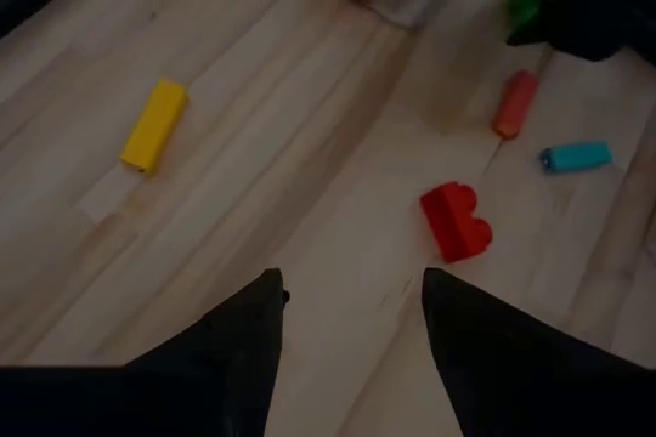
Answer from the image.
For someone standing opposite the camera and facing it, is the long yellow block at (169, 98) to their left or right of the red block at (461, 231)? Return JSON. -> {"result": "right"}
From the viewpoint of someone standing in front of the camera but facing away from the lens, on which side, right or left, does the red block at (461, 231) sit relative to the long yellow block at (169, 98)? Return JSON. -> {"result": "right"}
